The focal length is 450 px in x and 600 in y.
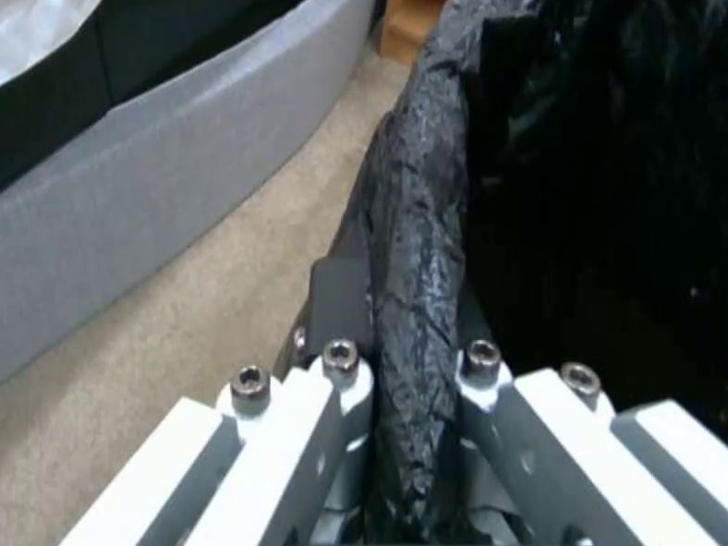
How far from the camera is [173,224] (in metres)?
0.597

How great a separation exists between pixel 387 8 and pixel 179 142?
623mm

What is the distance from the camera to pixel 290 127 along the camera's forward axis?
2.482 ft

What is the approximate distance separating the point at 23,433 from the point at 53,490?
6.4 centimetres

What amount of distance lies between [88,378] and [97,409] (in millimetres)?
36

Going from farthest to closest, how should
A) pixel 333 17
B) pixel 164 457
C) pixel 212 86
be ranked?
pixel 333 17
pixel 212 86
pixel 164 457

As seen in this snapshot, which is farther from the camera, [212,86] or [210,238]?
[210,238]

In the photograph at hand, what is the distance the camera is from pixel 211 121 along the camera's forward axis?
0.581m

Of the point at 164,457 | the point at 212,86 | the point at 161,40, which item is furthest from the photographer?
the point at 212,86

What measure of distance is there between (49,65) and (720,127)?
19.12 inches

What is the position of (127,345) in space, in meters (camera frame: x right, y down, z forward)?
(-0.296, 0.068, 0.548)

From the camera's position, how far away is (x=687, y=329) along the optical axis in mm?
213

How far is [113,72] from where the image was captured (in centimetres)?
46.5

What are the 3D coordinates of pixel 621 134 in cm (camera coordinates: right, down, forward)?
(10.6, -4.3, 18.9)

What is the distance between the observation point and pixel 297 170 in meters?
0.787

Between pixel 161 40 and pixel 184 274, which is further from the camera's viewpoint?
pixel 184 274

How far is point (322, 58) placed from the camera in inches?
30.34

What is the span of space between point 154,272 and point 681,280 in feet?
1.922

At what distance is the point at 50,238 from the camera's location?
454mm

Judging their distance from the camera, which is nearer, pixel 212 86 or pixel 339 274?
pixel 339 274

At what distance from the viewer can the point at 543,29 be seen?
0.153 m

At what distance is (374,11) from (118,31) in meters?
0.672

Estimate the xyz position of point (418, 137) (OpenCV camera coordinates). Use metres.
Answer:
(0.014, -0.027, 0.120)
